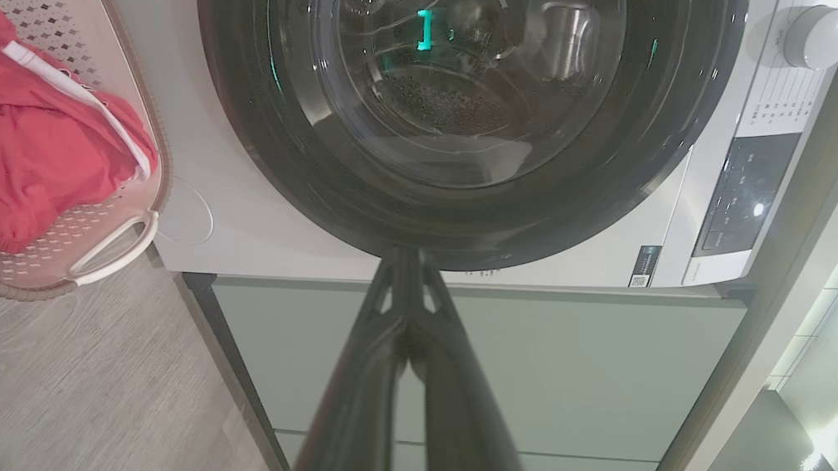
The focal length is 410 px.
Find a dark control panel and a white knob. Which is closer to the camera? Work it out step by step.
Dark control panel: pixel (739, 189), depth ≈ 46.5 cm
White knob: pixel (819, 35), depth ≈ 35.8 cm
Compare the depths: 35.8 < 46.5
Closer: white knob
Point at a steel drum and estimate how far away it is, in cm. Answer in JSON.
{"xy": [428, 99], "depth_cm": 47.1}
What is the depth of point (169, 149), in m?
0.47
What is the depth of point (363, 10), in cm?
43.3
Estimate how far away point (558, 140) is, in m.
0.44
